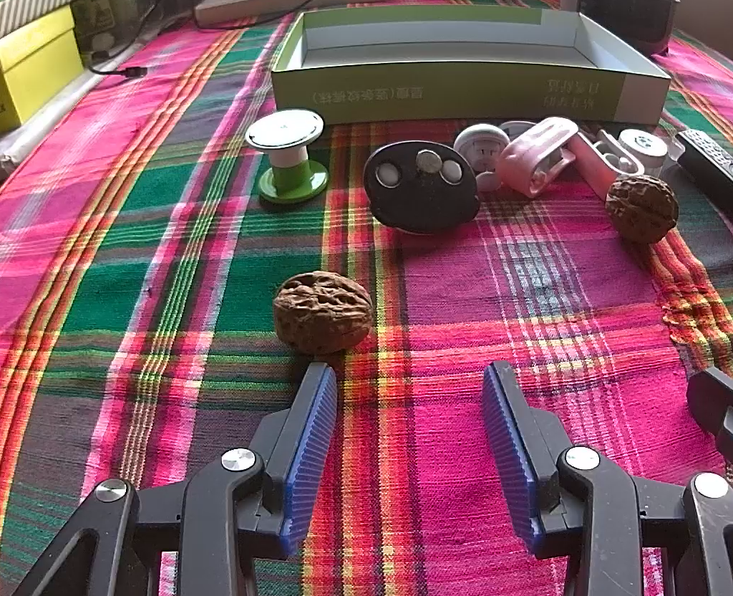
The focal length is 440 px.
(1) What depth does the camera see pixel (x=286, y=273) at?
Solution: 165mm.
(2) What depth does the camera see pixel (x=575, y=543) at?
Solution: 63mm.
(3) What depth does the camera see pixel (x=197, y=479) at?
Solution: 74mm.
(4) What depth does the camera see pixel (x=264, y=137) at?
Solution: 173mm.
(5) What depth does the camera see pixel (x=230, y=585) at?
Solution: 52mm.
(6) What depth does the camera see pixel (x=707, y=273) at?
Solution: 145mm.
